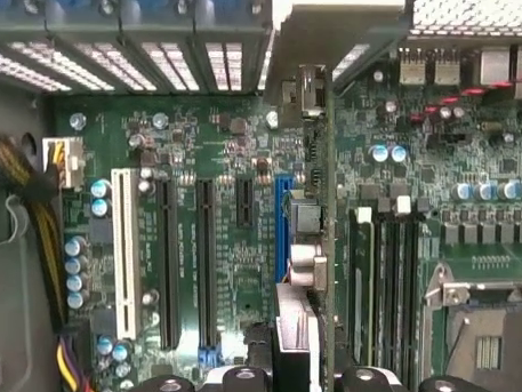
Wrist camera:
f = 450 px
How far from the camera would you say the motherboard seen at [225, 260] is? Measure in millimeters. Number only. 240
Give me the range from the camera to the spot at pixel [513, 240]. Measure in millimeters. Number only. 240
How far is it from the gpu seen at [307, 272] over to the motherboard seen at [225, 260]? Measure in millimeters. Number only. 112
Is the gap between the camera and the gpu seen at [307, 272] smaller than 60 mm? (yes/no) no
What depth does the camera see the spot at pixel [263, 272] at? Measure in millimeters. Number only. 241
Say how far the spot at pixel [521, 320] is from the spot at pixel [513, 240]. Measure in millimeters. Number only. 48
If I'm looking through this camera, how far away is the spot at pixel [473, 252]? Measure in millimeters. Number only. 245
